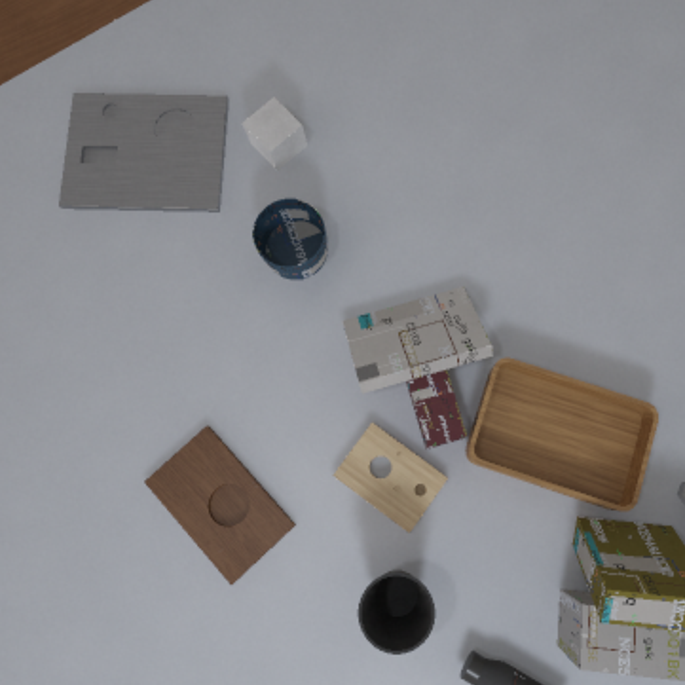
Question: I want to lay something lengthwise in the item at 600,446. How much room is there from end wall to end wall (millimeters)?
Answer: 174

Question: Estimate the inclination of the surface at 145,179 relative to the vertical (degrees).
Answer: 90

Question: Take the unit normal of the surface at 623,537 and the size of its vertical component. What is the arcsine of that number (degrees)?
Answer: 26

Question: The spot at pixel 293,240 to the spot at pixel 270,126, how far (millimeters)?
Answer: 133

